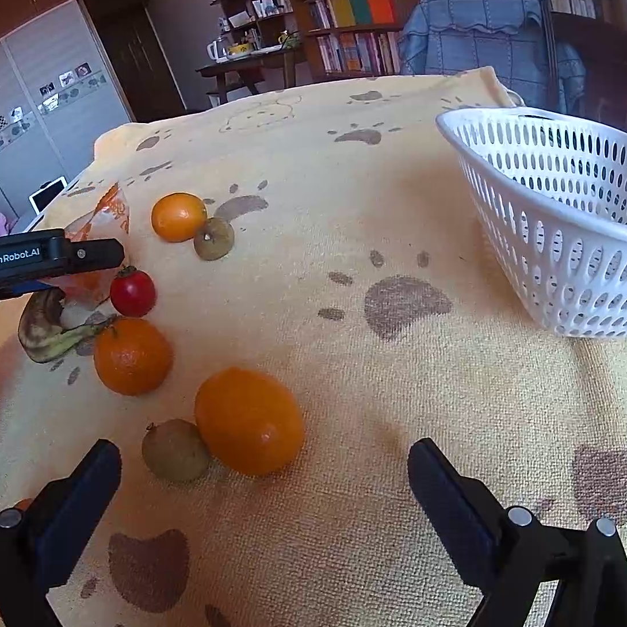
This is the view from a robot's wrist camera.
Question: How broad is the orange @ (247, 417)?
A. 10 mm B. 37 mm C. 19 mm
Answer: B.

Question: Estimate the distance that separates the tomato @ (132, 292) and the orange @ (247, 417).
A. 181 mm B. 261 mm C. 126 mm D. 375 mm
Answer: C.

